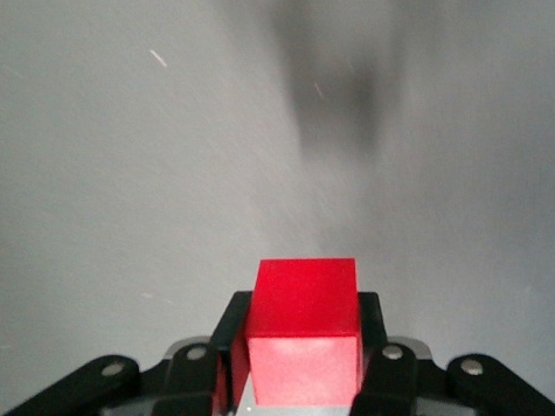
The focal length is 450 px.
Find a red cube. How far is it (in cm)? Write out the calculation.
Pixel: (303, 321)
Endpoints: (303, 260), (303, 404)
Span in pixels = 404 − 260 = 144 px
Real span ≈ 4.5 cm
Depth = focal length × real span ÷ span in pixels = 450 × 4.5 ÷ 144 = 14.1 cm
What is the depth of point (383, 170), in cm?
22.5
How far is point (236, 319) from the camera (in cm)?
13.9
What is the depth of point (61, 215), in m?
0.23
